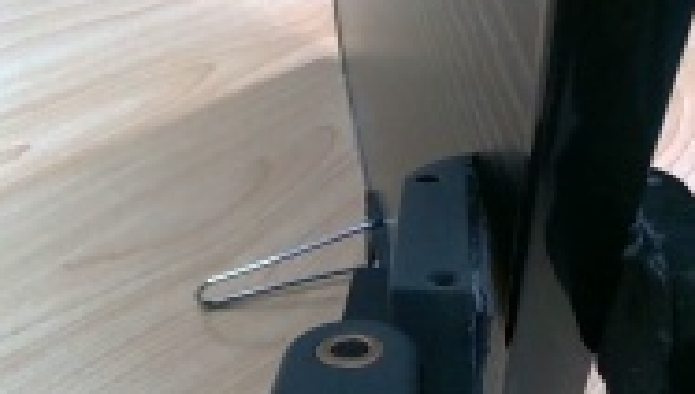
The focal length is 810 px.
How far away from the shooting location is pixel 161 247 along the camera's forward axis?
1.037 ft

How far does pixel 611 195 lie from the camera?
0.263ft

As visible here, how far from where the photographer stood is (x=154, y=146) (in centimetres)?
35.1

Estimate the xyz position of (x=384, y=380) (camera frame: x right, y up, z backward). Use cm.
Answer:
(0.3, -1.6, -7.1)

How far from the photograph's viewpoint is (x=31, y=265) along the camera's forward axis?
0.974 feet

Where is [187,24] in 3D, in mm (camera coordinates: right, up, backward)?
(-78, 86, -416)

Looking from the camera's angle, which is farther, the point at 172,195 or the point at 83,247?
the point at 172,195

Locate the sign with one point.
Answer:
(470, 13)

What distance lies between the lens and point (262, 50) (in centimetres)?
41.5

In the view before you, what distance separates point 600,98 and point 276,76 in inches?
13.34

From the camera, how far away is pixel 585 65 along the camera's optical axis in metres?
0.072

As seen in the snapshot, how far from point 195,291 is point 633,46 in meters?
0.254

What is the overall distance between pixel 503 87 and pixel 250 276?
236 millimetres

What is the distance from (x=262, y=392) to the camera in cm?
28.3

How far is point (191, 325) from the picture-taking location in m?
0.295

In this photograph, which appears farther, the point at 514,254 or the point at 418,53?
the point at 418,53

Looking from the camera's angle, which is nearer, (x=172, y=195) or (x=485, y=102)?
(x=485, y=102)

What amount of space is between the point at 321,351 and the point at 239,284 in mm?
240
